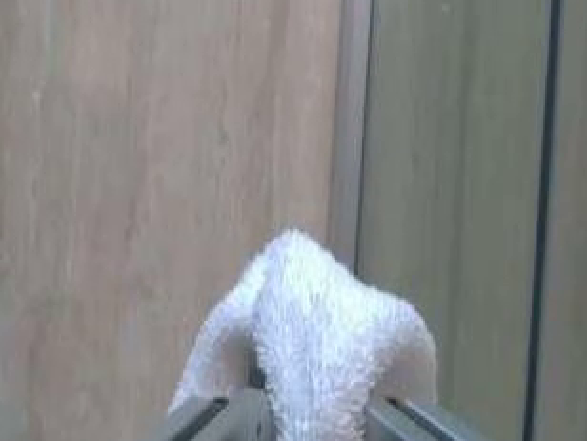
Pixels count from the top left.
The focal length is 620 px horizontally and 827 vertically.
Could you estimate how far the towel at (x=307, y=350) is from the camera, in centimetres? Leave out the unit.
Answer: 17.2
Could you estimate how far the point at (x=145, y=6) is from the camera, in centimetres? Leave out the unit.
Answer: 74.7
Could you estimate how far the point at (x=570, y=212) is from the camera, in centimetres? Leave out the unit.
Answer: 43.3
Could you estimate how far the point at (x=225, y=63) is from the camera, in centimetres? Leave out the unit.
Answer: 77.6
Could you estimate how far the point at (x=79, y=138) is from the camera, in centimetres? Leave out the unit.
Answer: 73.5
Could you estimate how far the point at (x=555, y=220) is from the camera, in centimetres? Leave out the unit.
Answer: 44.2
